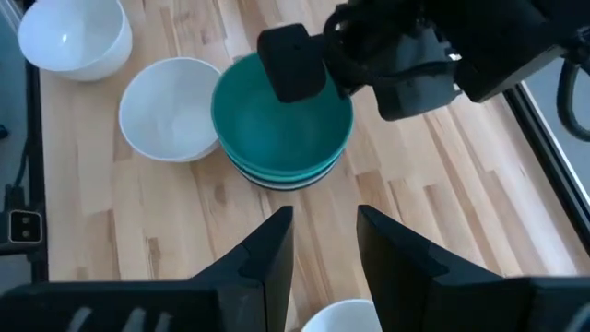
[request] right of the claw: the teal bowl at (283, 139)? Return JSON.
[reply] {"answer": false}
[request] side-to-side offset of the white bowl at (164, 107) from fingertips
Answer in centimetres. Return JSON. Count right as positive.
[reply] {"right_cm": -20.5}
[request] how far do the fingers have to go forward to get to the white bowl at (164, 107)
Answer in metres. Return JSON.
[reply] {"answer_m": 0.336}
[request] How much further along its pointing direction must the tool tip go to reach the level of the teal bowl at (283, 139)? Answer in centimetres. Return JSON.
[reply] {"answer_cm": 25.2}
